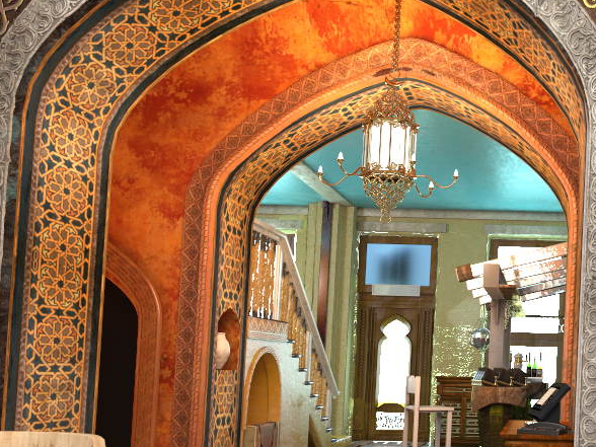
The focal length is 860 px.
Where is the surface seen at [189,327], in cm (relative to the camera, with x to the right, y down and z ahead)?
(-104, 105, 915)

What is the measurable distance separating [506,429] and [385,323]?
11199 millimetres

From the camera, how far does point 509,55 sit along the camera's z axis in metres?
6.63

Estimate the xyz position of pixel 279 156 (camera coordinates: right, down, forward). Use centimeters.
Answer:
(-19, -71, 991)

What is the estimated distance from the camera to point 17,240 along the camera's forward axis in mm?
6193

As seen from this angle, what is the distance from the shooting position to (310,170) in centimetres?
1391

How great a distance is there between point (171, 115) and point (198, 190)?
82cm

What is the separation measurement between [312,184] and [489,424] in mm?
6413

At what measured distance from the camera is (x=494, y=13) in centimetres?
607

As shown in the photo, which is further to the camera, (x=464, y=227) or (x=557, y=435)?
(x=464, y=227)

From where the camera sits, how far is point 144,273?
370 inches

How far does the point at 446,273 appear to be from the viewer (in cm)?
1633

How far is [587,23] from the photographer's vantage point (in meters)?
5.30

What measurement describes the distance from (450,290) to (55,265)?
10.7 metres

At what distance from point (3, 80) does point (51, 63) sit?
0.31 metres

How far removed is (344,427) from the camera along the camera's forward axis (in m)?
16.2

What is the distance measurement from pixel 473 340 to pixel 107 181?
7201 mm

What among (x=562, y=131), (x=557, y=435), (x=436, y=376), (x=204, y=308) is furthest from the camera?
(x=436, y=376)

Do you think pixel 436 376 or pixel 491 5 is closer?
pixel 491 5

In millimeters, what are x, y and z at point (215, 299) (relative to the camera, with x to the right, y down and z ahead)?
(-805, 786, 9315)

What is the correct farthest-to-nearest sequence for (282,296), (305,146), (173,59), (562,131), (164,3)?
(282,296) > (305,146) > (562,131) > (173,59) > (164,3)

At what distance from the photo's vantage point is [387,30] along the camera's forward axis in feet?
29.2
